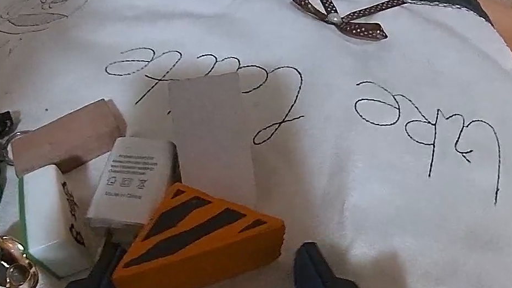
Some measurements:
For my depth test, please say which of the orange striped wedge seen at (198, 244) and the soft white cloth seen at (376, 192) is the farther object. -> the soft white cloth
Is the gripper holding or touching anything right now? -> It doesn't seem to be gripping anything, though the orange striped wedge sits between its dark fingertips.
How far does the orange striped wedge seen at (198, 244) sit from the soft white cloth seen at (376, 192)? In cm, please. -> ~8.3 cm
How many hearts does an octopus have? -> Three hearts
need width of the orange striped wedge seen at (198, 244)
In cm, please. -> ~4.6 cm
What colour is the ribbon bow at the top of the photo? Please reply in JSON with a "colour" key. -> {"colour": "brown"}
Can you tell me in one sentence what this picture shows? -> A few small objects, including a striped wedge and a white charger-like block, sit on a white cloth stitched with dark cursive lettering, with a ribbon bow near the top.
